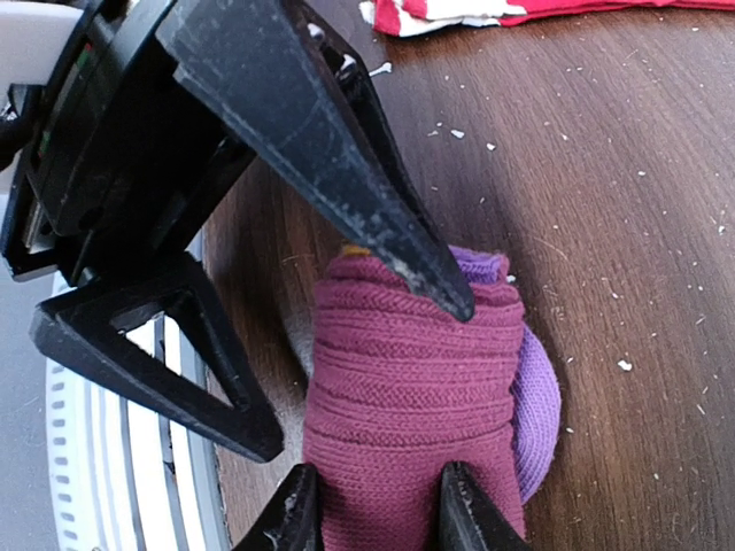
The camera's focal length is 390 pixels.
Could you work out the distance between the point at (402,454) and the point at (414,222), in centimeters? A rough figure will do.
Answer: 5
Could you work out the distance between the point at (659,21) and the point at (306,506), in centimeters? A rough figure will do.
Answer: 27
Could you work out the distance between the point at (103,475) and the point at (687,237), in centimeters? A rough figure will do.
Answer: 28
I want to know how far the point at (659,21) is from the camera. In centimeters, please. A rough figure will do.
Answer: 14
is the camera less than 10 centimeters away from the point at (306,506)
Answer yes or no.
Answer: Yes
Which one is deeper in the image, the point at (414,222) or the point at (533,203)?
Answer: point at (533,203)
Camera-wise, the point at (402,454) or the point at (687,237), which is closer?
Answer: point at (402,454)
